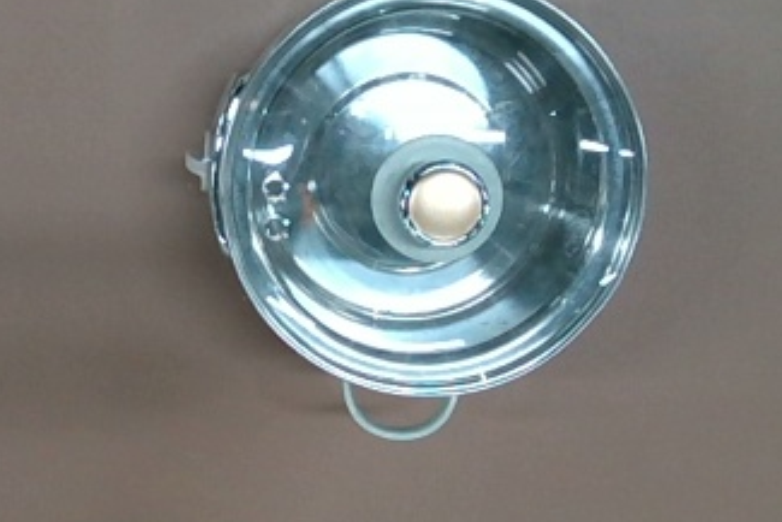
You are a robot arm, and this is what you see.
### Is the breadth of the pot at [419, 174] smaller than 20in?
yes

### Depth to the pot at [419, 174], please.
The camera is 0.482m from the pot at [419, 174].

